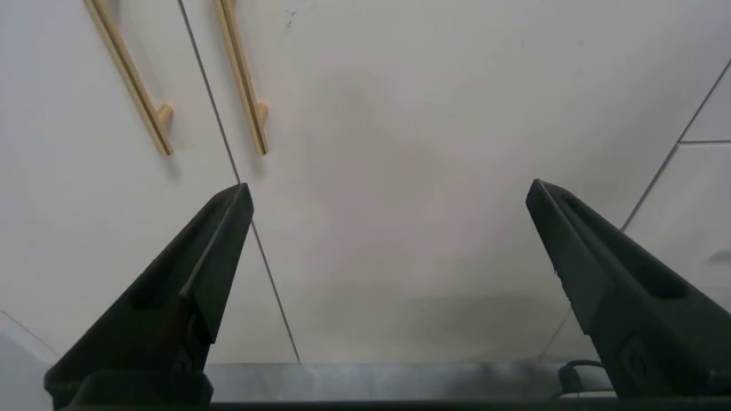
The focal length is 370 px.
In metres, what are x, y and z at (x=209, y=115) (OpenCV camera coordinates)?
(-0.124, -0.076, 0.296)

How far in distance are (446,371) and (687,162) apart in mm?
563

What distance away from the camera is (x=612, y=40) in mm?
259

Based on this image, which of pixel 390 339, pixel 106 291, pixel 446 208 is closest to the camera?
pixel 446 208

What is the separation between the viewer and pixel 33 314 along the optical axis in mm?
494

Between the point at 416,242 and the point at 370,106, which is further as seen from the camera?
the point at 416,242

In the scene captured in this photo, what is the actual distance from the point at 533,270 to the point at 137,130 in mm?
446

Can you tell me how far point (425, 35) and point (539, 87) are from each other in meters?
0.10

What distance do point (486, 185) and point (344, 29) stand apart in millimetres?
194

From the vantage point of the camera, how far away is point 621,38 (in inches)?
10.14

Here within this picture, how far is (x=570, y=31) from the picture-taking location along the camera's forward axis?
25.4 cm

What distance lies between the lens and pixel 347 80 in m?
0.28

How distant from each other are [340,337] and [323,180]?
0.32m

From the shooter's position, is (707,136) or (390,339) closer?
(707,136)

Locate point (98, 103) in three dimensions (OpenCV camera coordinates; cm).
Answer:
(-20.7, -8.3, 28.4)

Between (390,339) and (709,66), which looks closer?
(709,66)

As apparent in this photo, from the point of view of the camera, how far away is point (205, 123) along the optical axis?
301 millimetres

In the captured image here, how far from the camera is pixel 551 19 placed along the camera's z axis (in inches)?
9.76

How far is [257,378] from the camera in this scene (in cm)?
72.1

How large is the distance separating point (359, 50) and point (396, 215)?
6.80 inches

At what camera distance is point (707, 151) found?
1.083 ft

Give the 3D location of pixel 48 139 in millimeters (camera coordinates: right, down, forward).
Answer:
(-265, -59, 306)

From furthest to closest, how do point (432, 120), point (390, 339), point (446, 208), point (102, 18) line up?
point (390, 339) > point (446, 208) > point (432, 120) > point (102, 18)
